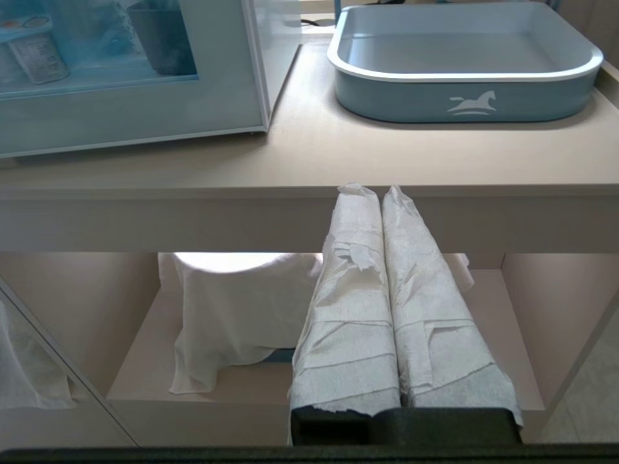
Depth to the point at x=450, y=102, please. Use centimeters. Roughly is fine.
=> 48 centimeters
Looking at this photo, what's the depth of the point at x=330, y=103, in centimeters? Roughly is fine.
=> 57 centimeters
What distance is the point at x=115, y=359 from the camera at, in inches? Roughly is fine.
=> 34 inches
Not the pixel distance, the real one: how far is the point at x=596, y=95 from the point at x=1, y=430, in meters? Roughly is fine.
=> 1.27 meters
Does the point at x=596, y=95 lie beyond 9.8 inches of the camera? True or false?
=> true
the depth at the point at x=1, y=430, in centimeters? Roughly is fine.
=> 94 centimeters
